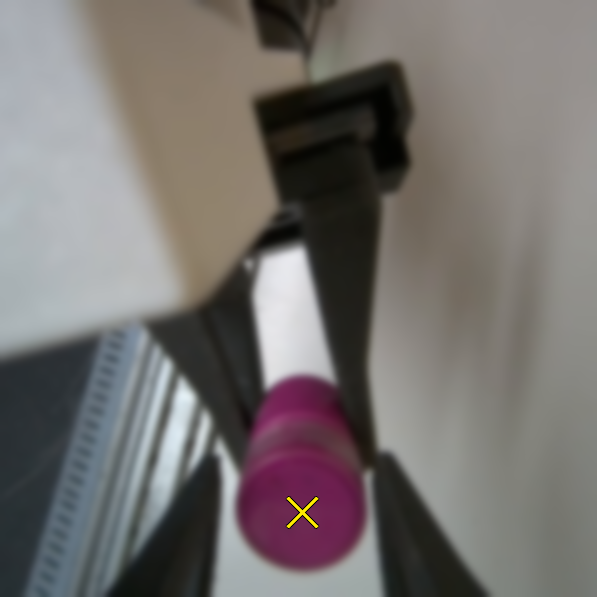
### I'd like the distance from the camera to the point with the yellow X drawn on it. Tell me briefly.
Maybe 8.7 centimeters.

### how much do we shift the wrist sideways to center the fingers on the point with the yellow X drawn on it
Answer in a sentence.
For the point with the yellow X drawn on it: 0.3 centimeters to the right.

